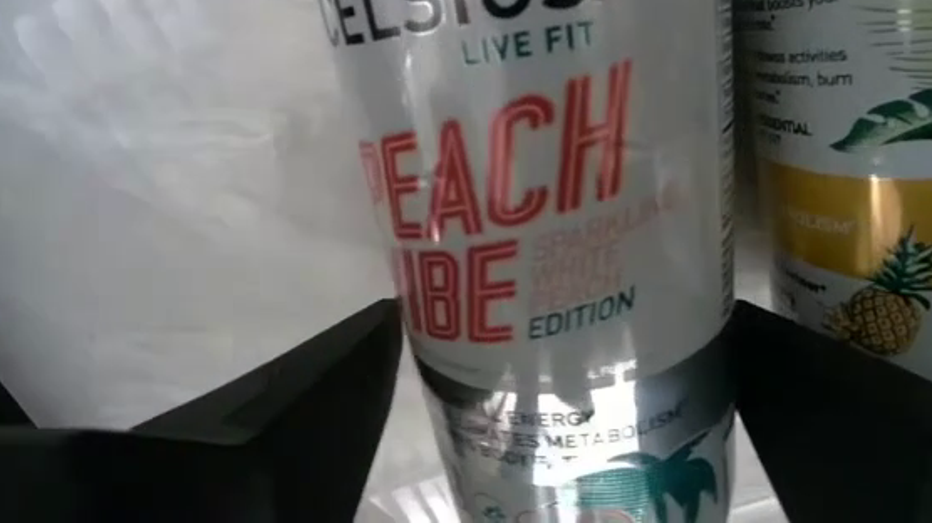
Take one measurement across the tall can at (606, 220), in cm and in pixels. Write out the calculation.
Physical size ~ 5.4 cm
Opposite edges: (379, 222), (730, 219)
Apparent size = sqrt((730 - 379)**2 + (222 - 219)**2) = 351 px
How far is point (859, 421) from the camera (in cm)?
6.9
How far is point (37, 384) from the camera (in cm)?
11.9
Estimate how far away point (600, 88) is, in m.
0.069
